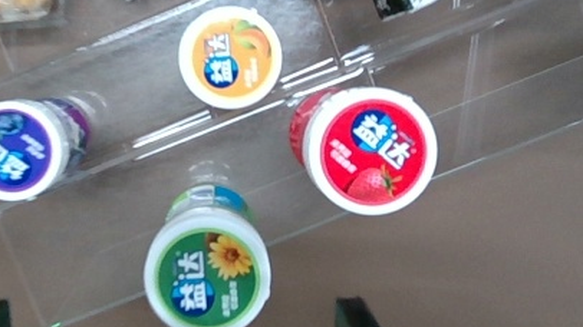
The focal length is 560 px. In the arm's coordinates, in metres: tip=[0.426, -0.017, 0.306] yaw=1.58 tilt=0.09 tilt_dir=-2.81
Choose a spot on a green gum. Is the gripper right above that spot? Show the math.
Green gum: pixel (207, 274)
Going straight down, the gripper lands at: (197, 231)
Error right in the image ≈ 0.004 m
Error up in the image ≈ -0.019 m
Image right, in the arm's axes = (cos(yaw), sin(yaw)) = (cos(1.58), sin(1.58)) = (-0.009, 1.000)
Image up, in the arm's axes = (-sin(yaw), cos(yaw)) = (-1.000, -0.009)
Move = error right × image right + error up × image up = 0.004 × (-0.009, 1.000) + (-0.019) × (-1.000, -0.009) = (0.019, 0.004) m
Goal = tip + move = (0.426, -0.017) + (0.019, 0.004) = (0.445, -0.013) m
Distance to move = √(0.019² + 0.004²) = 0.019 m
Lined up (within 0.02 m)? 0.019 < 0.02, so yes
